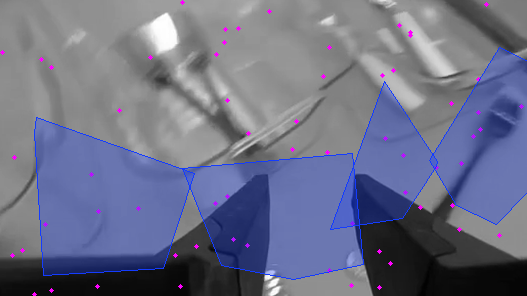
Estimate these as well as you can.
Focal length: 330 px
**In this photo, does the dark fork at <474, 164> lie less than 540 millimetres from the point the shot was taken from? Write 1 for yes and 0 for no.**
1

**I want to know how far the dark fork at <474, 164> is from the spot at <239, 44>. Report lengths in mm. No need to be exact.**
They're about 259 millimetres apart.

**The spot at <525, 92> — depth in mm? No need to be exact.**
Around 326 millimetres.

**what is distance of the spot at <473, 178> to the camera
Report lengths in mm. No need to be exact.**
Maybe 284 millimetres.

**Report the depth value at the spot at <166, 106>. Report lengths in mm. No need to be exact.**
Close to 330 millimetres.

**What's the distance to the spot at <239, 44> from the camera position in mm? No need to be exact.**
Its depth is about 366 millimetres.

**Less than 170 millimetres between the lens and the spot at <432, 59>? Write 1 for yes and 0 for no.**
0

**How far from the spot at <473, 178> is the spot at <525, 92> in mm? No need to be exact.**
Just about 126 millimetres.

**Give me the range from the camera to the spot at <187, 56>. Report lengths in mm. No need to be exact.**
356 millimetres.

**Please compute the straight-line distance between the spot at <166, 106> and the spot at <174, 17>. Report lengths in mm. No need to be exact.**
Around 125 millimetres.

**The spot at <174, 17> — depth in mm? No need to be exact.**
About 389 millimetres from the camera.

